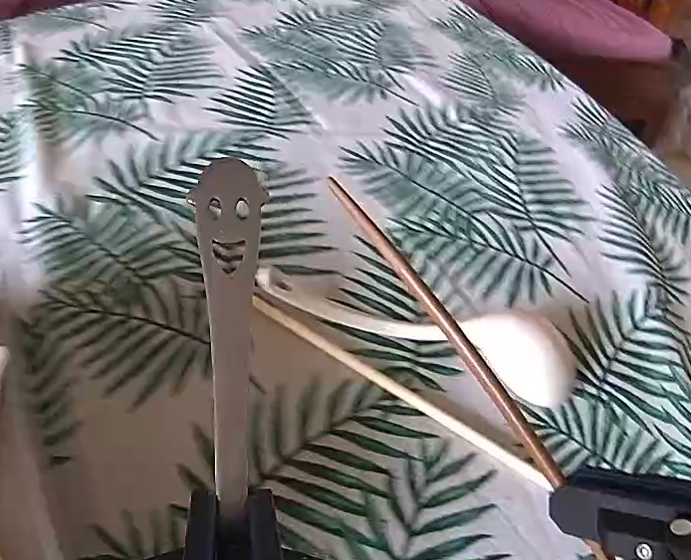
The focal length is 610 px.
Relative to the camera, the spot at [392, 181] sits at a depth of 0.402 m.
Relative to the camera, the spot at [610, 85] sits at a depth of 1.089 m.
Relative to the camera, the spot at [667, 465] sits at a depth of 0.286 m.
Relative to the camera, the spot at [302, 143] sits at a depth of 0.415 m.
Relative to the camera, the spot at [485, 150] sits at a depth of 0.448 m.
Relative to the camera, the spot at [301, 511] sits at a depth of 0.240 m.
